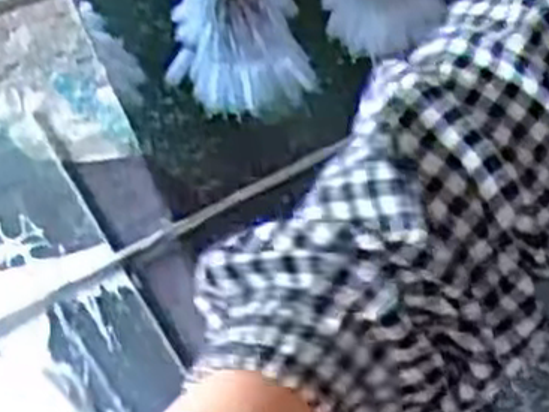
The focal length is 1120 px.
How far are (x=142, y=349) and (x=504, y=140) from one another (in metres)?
0.206

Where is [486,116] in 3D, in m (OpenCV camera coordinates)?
(0.070, -0.030, 0.367)

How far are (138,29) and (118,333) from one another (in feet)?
3.980

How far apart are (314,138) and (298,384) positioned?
1.194 m

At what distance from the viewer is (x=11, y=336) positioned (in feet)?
1.643

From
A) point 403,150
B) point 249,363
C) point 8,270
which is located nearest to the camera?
point 249,363

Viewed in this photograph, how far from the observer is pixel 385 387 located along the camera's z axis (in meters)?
0.330

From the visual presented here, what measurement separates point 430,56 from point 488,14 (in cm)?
2.5

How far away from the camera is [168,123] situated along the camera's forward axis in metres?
1.534

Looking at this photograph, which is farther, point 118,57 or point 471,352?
point 118,57

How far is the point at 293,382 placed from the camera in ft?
1.035

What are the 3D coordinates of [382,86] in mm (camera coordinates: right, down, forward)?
(37, -42, 389)

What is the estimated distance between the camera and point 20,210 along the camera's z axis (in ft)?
1.794

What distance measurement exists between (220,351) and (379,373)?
0.047 m

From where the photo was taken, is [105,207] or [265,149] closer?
[105,207]

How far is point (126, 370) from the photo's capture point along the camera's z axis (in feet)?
1.599

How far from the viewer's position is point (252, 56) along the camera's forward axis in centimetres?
129.0

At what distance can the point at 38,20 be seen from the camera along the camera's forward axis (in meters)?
0.645

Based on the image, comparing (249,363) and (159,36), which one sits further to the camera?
(159,36)

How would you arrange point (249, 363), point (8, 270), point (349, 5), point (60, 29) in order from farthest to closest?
point (349, 5) → point (60, 29) → point (8, 270) → point (249, 363)

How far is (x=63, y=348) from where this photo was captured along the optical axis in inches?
19.46

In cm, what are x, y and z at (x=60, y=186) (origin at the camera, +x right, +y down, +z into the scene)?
(-10.6, -1.0, 56.0)

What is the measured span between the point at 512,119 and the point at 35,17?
0.360 m
